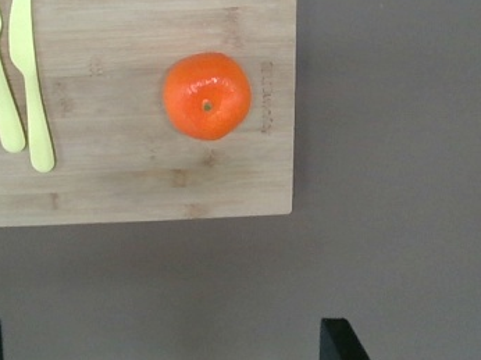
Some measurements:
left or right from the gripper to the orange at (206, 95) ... Right.
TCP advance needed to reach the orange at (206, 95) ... 28 centimeters.
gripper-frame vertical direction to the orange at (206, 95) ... Up.
